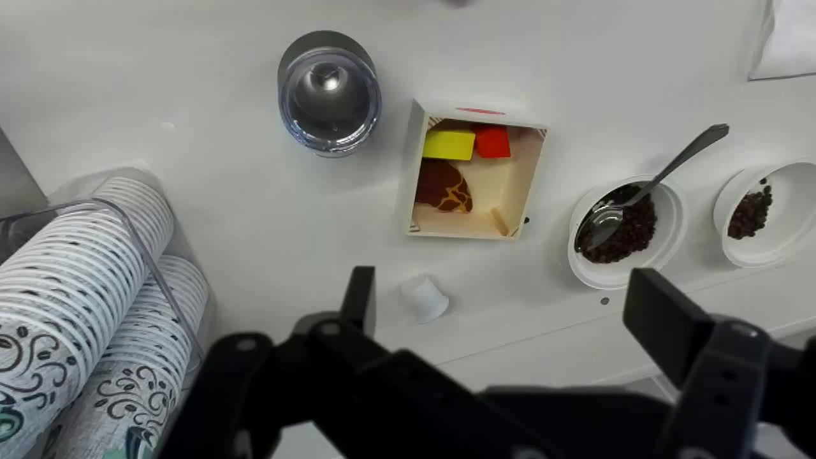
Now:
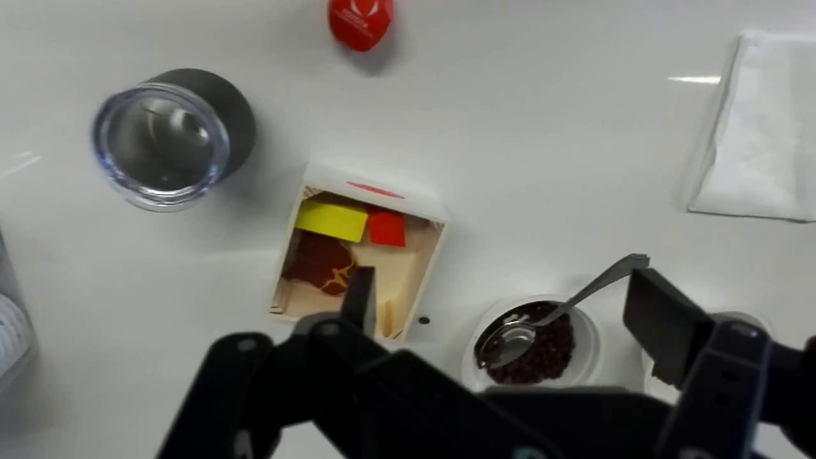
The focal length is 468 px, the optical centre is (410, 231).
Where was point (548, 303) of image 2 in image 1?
[632, 186]
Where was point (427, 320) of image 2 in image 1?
[528, 219]
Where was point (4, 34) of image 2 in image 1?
[151, 31]
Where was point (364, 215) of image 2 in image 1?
[472, 135]
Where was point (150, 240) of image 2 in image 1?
[291, 191]
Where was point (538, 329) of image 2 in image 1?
[625, 209]
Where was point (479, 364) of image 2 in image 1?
[576, 249]
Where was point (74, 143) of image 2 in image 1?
[220, 117]
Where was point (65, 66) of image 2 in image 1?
[204, 50]
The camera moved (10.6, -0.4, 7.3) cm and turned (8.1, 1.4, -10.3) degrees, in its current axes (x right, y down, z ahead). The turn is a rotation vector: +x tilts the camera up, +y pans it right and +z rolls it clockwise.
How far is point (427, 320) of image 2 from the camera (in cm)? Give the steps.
Match in image 1: (528, 219)
Lens distortion: small
With the camera's turn undone = (528, 219) rotated by (-8.1, -1.4, 10.3) degrees = (511, 305)
Disparity in x = 511 - 427 = 84 px
Pixels from centre = 511 - 410 = 101 px
Depth = (focal length * move right - pixels from centre * move ahead) / disparity = (468 * 10.6 - 101 * 7.3) / 84 = (4960.8 - 737.3) / 84 = 4223.5 / 84 = 50.3 cm
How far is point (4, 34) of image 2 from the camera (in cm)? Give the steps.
Match in image 1: (151, 31)
Lens distortion: small
With the camera's turn undone = (151, 31) rotated by (-8.1, -1.4, 10.3) degrees = (183, 62)
Disparity in x = 183 - 4 = 179 px
Pixels from centre = 183 - 410 = -227 px
Depth = (focal length * move right - pixels from centre * move ahead) / disparity = (468 * 10.6 - (-227) * 7.3) / 179 = (4960.8 - (-1657.1)) / 179 = 6617.9 / 179 = 37.0 cm
